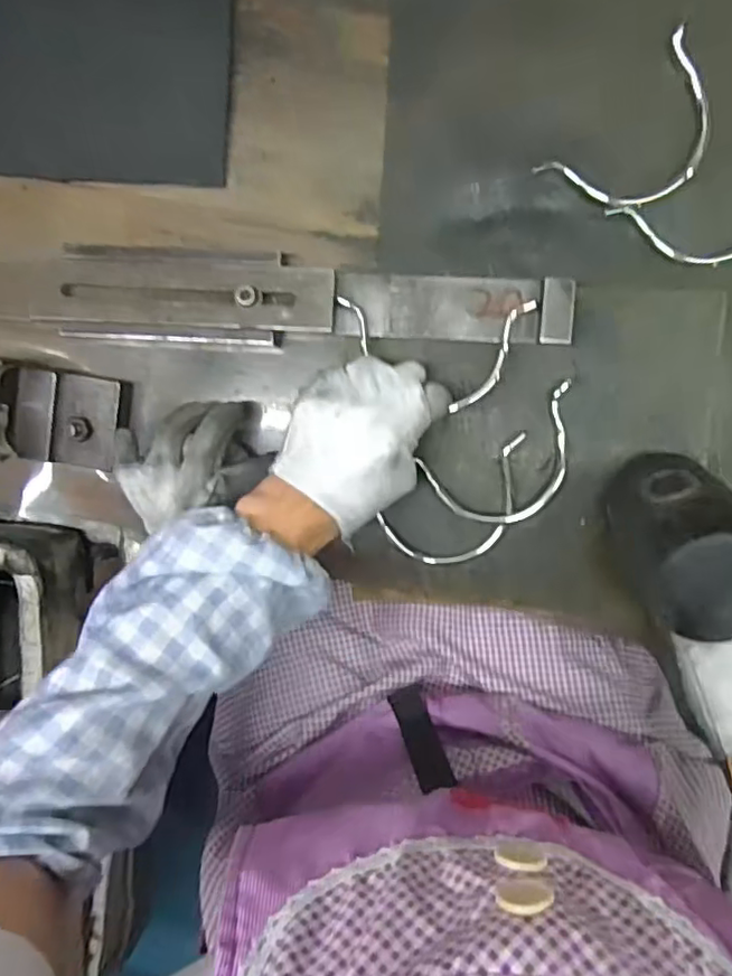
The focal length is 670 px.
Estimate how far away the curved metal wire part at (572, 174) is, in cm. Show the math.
Edge pixels: (532, 174), (684, 24)
Actual size ≈ 13.2 cm
Size in the image = √((684 − 532)² + (174 − 24)²) = 214 px
Depth = focal length × actual size ÷ size in the image = 670 × 13.2 ÷ 214 = 41.3 cm
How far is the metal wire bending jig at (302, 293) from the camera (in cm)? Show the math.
Edge pixels: (44, 286), (573, 317)
Actual size ≈ 34.2 cm
Size in the image = √((573 − 44)² + (317 − 286)²) = 530 px
Depth = focal length × actual size ÷ size in the image = 670 × 34.2 ÷ 530 = 43.2 cm
